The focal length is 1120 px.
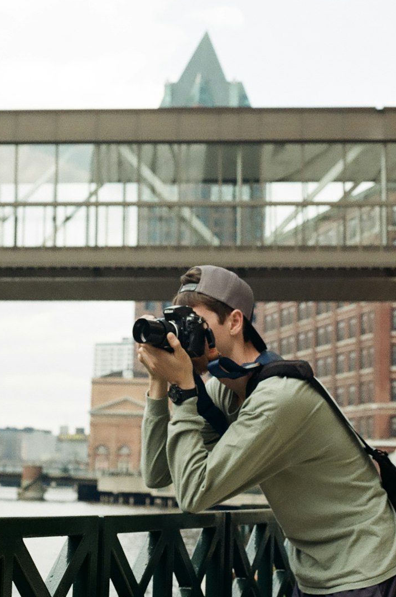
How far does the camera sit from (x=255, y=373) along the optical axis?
3.10 metres

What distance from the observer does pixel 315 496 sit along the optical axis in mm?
3059

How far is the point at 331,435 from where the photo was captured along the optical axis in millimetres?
3027

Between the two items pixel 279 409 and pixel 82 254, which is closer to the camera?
pixel 279 409

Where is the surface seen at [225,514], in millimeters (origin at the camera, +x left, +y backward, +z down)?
(-97, -3884, 756)

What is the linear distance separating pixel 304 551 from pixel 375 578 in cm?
21

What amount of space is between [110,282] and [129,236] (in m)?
1.82

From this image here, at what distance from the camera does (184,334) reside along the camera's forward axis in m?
3.06

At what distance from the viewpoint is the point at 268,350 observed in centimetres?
324

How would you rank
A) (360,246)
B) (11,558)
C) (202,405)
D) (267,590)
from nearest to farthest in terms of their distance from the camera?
(11,558) → (202,405) → (267,590) → (360,246)

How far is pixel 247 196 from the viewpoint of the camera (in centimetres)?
3256

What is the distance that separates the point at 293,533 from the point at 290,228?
28.6m

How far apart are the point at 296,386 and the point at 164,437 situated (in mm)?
604

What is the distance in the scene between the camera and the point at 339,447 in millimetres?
3045

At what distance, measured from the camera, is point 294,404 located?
9.63 feet

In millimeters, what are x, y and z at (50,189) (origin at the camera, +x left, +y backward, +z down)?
(4376, -33260, -3224)

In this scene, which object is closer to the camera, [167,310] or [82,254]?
[167,310]

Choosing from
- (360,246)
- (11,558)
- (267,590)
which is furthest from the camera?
(360,246)

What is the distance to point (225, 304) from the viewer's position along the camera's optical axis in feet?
10.4

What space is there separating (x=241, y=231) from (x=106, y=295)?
5.68 meters

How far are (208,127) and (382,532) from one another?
30074 mm

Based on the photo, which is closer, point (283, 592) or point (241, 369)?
point (241, 369)

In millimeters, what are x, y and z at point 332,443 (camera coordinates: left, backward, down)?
(-368, -3034, 396)
